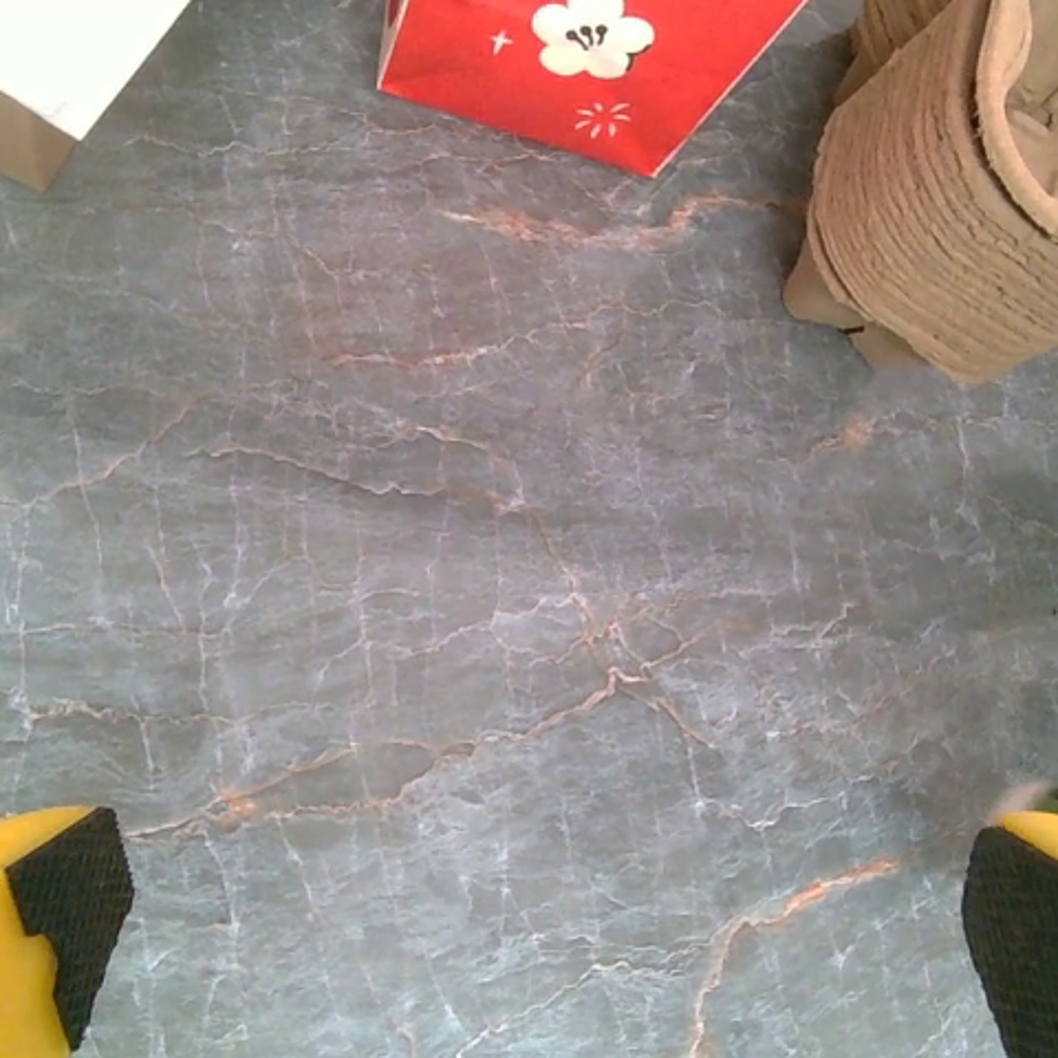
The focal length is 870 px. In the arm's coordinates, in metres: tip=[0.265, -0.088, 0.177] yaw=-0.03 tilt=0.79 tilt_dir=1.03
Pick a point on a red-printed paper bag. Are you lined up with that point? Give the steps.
Red-printed paper bag: pixel (598, 78)
Spot straight below the gripper: (288, 776)
Gap right in the picture ~ 0.080 m
Gap up in the picture ~ 0.219 m
Picture right, in the arm's axes = (cos(yaw), sin(yaw)) = (cos(-0.03), sin(-0.03)) = (1.000, -0.030)
Picture up, in the arm's axes = (-sin(yaw), cos(yaw)) = (0.030, 1.000)
Move = gap right * picture right + gap up * picture up = 0.080 * (1.000, -0.030) + 0.219 * (0.030, 1.000) = (0.087, 0.217) m
New position = tip + move = (0.265, -0.088) + (0.087, 0.217) = (0.352, 0.129) m
Distance to move = sqrt(0.087**2 + 0.217**2) = 0.234 m
Lined up (within 0.02 m)? 0.234 >= 0.02, so no
